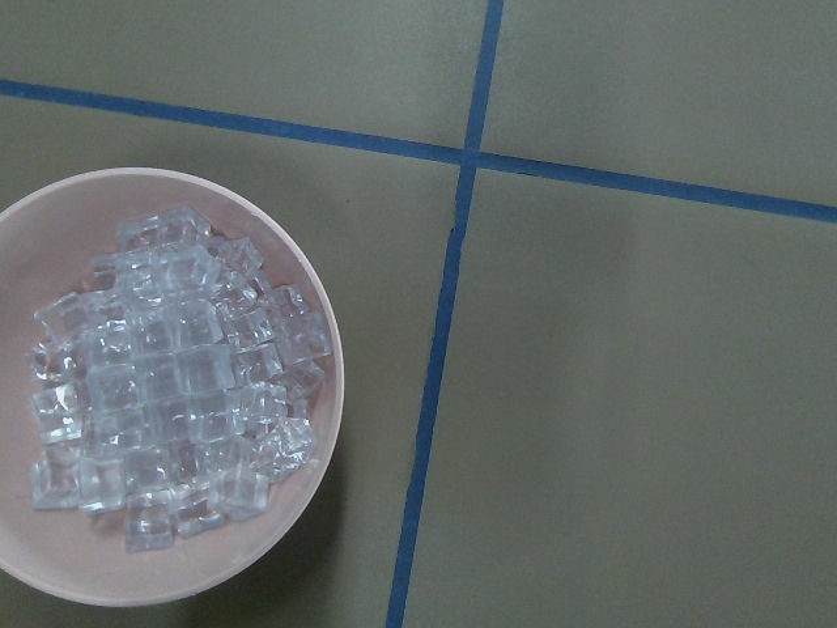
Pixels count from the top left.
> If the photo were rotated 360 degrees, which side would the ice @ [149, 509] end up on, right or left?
left
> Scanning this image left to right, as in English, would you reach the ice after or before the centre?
before
